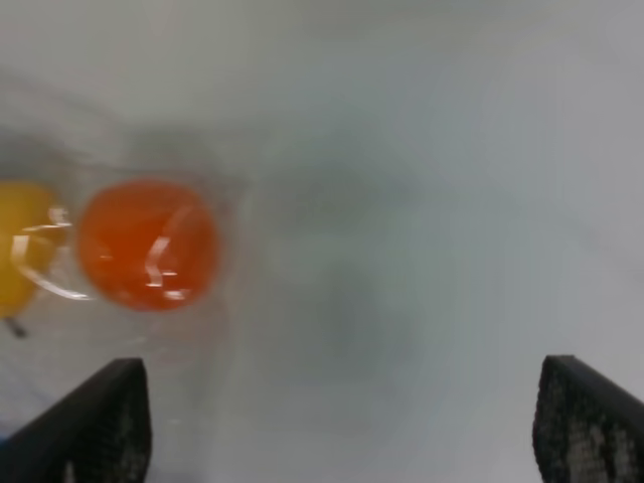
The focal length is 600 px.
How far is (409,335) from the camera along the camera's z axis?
34.8 cm

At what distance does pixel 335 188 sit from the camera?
369 mm

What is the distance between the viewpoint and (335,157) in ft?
1.22

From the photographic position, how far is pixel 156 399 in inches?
15.19

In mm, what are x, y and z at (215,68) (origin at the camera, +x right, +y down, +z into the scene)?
(-68, -115, 397)

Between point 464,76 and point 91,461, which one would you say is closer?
point 91,461

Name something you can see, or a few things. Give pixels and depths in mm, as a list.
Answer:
- orange (148,244): 329 mm

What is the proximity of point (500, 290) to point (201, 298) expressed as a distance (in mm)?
181

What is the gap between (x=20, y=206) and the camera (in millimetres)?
375

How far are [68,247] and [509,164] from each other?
28.3 cm

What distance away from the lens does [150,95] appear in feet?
1.34

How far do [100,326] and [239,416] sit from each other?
112 millimetres

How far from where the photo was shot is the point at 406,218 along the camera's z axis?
0.36m

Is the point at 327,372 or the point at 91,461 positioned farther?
the point at 327,372

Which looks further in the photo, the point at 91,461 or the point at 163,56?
the point at 163,56

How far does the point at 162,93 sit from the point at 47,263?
0.13 m

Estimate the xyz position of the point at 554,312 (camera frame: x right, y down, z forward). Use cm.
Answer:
(12.7, 3.6, 33.0)

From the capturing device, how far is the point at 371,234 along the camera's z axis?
1.181 ft
